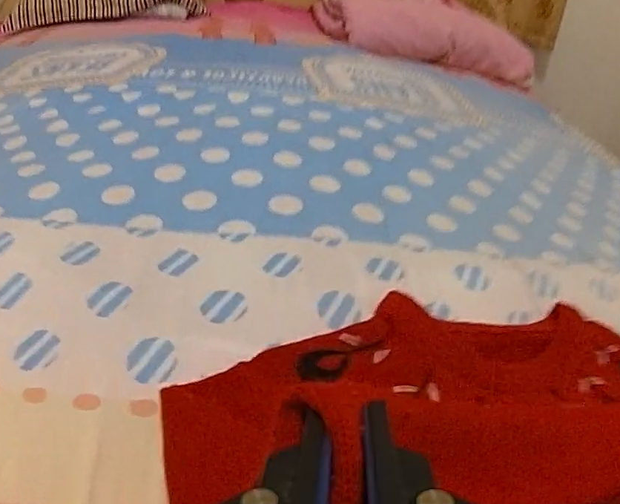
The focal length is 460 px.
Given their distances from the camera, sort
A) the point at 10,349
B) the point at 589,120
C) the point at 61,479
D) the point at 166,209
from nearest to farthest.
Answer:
the point at 61,479
the point at 10,349
the point at 166,209
the point at 589,120

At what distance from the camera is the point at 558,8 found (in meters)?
1.34

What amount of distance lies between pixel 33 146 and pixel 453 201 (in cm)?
46.5

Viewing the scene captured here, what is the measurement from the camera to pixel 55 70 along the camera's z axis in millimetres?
671

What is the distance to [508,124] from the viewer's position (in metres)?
0.75

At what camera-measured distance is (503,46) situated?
3.381 ft

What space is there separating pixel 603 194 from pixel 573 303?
0.35 meters

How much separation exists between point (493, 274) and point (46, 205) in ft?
1.26

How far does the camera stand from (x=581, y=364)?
0.28m

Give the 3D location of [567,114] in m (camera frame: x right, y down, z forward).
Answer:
(1.079, -0.615, 1.657)

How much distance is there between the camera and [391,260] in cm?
34.8

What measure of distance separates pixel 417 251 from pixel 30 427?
30.6 centimetres

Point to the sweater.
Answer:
(546,460)

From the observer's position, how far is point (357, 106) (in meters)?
0.64

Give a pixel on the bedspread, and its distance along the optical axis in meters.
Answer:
[138,208], 0.358 meters

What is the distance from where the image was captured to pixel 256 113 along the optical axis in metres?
0.56

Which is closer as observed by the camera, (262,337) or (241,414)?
(241,414)

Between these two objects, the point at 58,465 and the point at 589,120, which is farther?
the point at 589,120

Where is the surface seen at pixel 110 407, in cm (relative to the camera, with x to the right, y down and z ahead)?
(-10.5, 7.8, 21.1)
